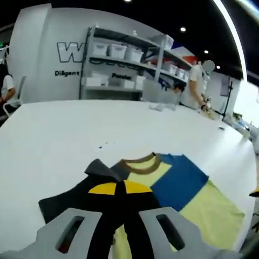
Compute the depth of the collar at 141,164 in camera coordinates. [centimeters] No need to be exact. 32 centimeters
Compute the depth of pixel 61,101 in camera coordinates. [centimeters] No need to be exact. 71 centimeters
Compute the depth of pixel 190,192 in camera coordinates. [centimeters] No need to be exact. 25 centimeters
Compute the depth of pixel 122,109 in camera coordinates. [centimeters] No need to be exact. 75 centimeters
